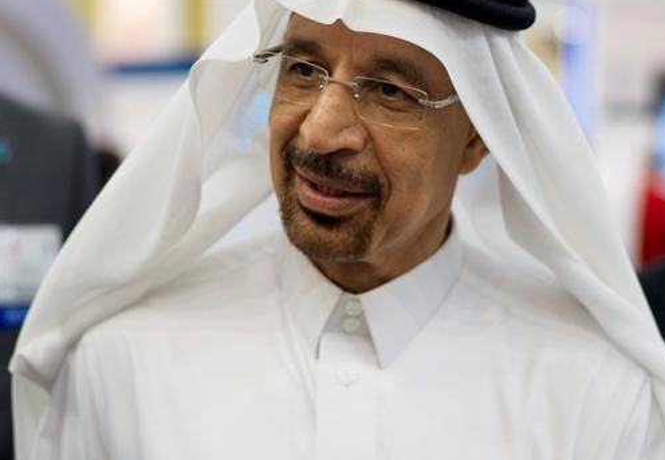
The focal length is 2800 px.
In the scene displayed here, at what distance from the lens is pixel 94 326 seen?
189 inches

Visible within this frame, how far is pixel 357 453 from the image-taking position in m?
4.43

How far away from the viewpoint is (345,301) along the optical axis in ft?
15.5

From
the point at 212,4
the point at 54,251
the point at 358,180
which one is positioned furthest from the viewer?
the point at 212,4

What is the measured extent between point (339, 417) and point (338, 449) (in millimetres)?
74

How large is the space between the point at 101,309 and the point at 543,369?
762mm

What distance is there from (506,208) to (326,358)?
1.69ft

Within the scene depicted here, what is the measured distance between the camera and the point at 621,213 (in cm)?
1409

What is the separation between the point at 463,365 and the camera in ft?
15.4

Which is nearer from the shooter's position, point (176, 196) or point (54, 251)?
point (176, 196)

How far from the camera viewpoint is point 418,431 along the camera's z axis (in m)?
4.53

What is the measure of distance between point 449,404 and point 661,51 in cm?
1014

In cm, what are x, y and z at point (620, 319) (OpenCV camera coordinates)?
(47, 15, 458)

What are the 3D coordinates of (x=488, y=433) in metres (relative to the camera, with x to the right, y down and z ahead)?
(0.25, 0.33, 4.56)

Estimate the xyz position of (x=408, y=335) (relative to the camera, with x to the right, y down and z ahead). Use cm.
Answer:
(13, 18, 472)

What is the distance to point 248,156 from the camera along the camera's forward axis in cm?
499

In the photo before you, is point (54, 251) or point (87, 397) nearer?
point (87, 397)

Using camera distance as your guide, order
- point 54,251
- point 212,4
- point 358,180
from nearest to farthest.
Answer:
1. point 358,180
2. point 54,251
3. point 212,4

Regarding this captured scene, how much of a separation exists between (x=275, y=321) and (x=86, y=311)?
32 centimetres

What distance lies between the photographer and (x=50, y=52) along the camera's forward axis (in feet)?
33.3

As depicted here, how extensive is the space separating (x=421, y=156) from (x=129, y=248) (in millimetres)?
516

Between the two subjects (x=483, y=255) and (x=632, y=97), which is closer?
(x=483, y=255)

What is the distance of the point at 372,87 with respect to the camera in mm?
4505
